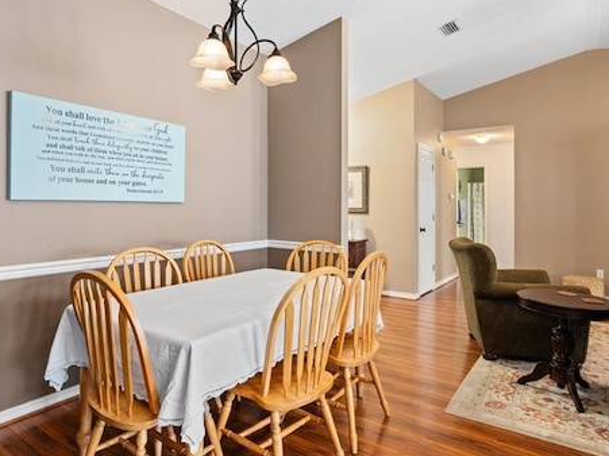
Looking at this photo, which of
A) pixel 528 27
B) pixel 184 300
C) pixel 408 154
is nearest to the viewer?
pixel 184 300

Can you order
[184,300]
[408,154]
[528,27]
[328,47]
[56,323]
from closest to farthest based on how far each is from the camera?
[184,300]
[56,323]
[328,47]
[528,27]
[408,154]

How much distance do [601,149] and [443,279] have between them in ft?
8.64

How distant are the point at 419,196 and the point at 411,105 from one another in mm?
1114

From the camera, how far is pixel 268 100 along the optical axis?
4.02 metres

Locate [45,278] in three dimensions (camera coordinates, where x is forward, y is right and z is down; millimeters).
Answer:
(2430, -1532, 298)

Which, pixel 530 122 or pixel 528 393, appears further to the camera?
pixel 530 122

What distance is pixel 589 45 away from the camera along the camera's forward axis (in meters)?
5.10

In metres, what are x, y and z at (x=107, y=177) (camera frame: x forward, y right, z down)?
(2.70, -1.29, -0.33)

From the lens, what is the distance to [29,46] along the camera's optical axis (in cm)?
233

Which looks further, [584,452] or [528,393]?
[528,393]

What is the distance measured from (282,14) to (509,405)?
3222mm

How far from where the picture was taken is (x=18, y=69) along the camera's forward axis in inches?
90.1

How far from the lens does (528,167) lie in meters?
5.70

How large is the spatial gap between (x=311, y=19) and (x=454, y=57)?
6.76 feet

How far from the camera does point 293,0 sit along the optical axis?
322 cm

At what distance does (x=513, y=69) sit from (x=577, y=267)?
105 inches

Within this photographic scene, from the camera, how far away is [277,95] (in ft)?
13.0

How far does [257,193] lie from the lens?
13.0 ft

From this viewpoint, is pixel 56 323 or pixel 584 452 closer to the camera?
pixel 584 452

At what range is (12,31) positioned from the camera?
2.26 metres

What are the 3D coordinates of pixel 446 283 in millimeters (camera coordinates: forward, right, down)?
(6504, 2152, 854)

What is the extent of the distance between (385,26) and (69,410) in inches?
151
